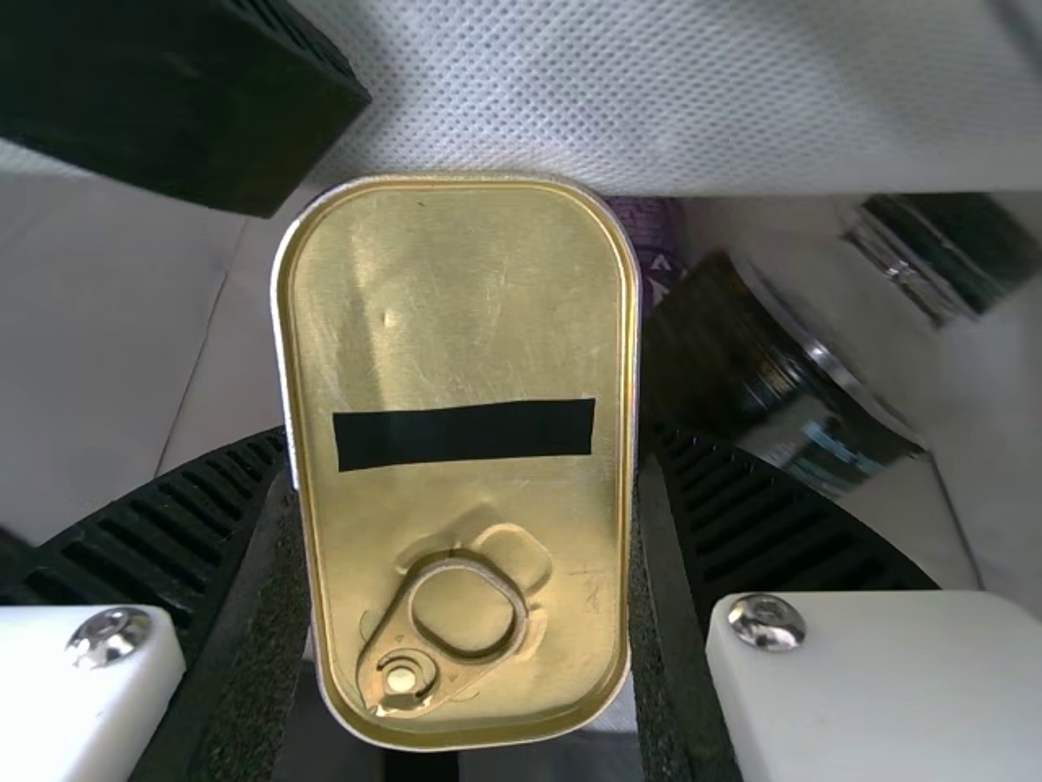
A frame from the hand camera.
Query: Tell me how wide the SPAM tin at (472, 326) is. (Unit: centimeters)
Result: Probably around 5.4 cm.
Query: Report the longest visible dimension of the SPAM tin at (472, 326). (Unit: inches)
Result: It's 3.7 in long.
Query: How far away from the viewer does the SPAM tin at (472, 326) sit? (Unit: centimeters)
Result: Estimated at 9.9 cm.
